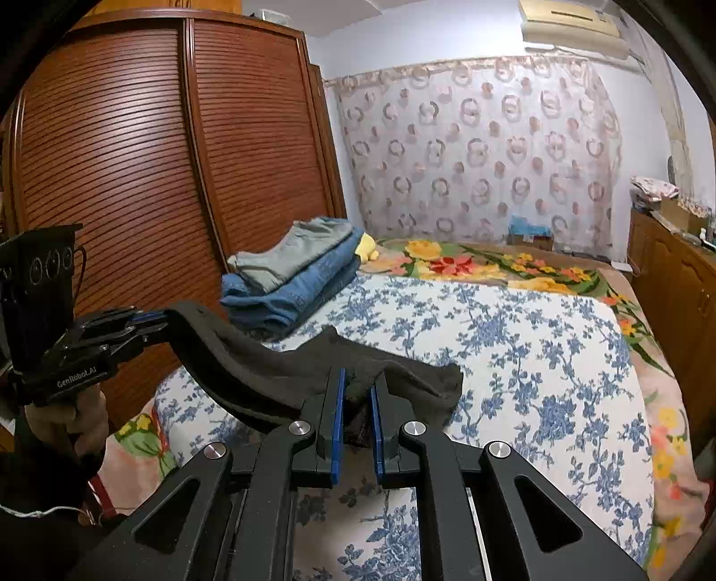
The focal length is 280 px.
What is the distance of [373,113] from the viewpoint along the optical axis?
1.818m

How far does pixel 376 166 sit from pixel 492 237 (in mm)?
1088

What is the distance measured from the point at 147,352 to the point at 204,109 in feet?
2.840

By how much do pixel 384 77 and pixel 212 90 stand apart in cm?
155.0

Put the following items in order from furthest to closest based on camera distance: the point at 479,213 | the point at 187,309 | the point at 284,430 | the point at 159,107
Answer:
the point at 479,213
the point at 159,107
the point at 187,309
the point at 284,430

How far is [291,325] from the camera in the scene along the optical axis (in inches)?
17.23

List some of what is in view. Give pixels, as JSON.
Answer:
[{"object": "pants", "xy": [251, 371]}, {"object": "brown slatted wardrobe", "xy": [134, 157]}]

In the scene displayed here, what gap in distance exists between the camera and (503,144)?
1495 millimetres

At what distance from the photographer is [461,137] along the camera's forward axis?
162.3 centimetres

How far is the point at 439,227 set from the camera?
2.062m

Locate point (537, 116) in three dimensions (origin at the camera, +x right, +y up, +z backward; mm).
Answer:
(1247, 1292, -1245)

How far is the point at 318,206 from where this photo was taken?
52.23 inches

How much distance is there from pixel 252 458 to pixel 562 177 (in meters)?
2.164

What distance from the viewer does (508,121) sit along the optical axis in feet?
4.544

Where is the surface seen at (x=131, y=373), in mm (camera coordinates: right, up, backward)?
(-712, -218, -643)

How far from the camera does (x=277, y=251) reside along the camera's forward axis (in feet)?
1.712

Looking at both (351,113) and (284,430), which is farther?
(351,113)

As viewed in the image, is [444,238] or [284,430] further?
[444,238]
